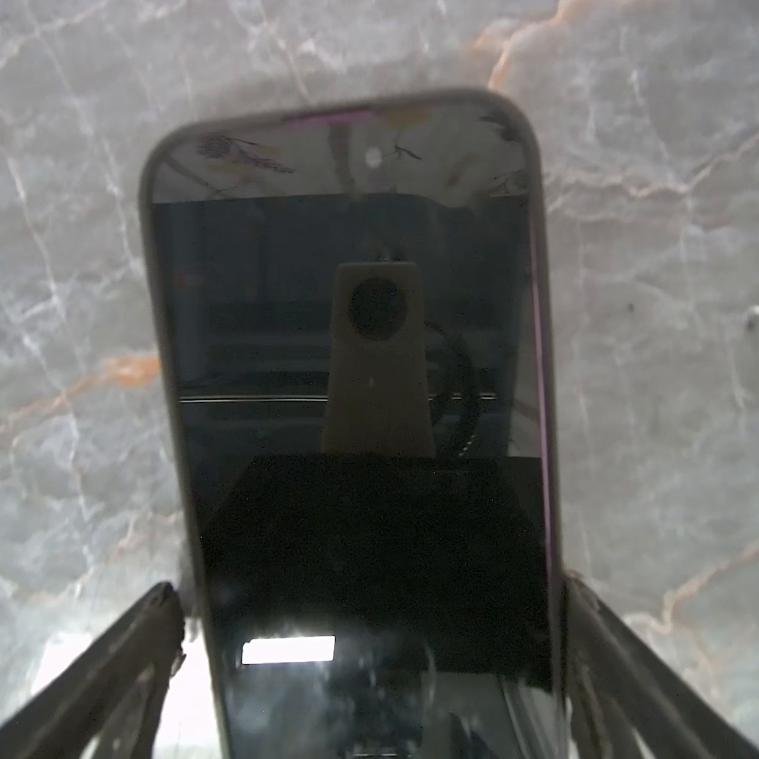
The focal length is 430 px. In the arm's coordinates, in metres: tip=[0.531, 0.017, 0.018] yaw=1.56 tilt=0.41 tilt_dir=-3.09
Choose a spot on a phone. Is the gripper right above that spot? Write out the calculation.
Phone: at (433, 517)
Where the gripper would land: (358, 608)
Offset right in the picture ≈ 0.016 m
Offset up in the picture ≈ 0.020 m
Picture right, in the arm's axes = (cos(yaw), sin(yaw)) = (cos(1.56), sin(1.56)) = (0.011, 1.000)
Picture up, in the arm's axes = (-sin(yaw), cos(yaw)) = (-1.000, 0.011)
Move = offset right × picture right + offset up × picture up = 0.016 × (0.011, 1.000) + 0.020 × (-1.000, 0.011) = (-0.020, 0.016) m
New position = tip + move = (0.531, 0.017) + (-0.020, 0.016) = (0.511, 0.033) m
Distance to move = √((-0.020)² + 0.016²) = 0.026 m
Lined up (within 0.02 m)? 0.026 ≥ 0.02, so no
